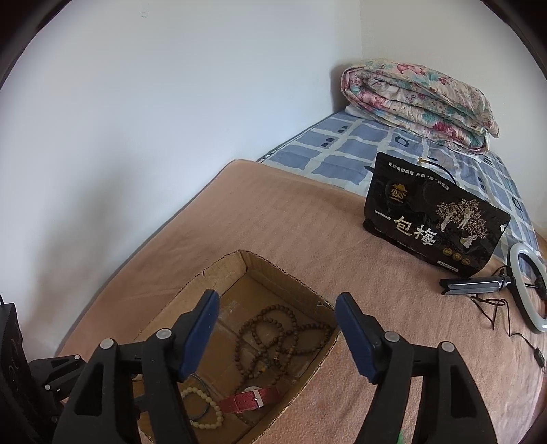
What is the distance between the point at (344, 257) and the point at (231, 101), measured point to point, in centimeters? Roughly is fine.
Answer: 43
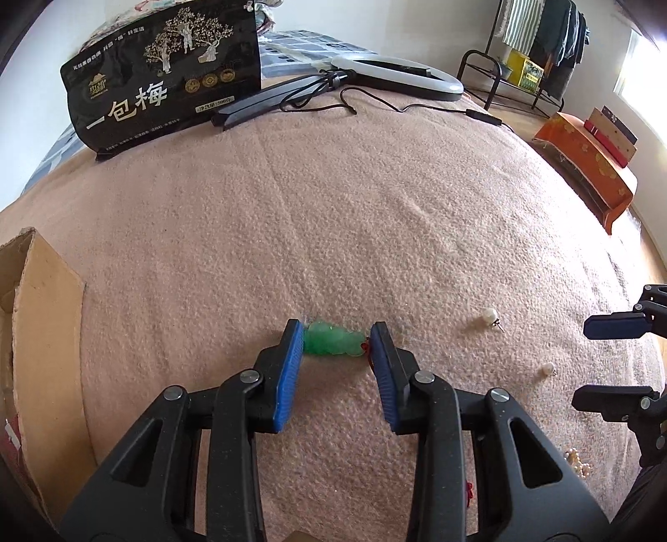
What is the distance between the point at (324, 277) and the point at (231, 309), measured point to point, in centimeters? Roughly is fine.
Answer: 5
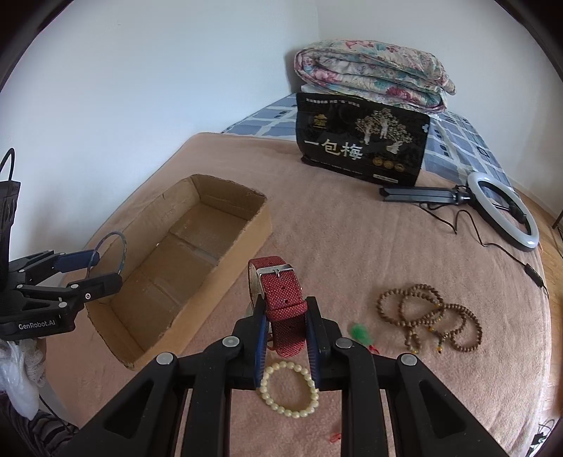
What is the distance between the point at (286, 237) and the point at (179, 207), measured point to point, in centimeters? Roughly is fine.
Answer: 19
